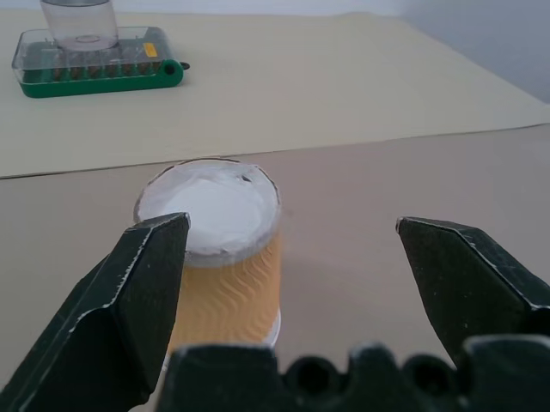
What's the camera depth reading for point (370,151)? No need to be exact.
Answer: ~12 in
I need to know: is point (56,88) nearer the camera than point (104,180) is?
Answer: no
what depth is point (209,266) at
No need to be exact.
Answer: ~5 in
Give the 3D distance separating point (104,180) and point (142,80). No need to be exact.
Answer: ~6 in
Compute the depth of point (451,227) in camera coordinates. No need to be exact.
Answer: ~3 in
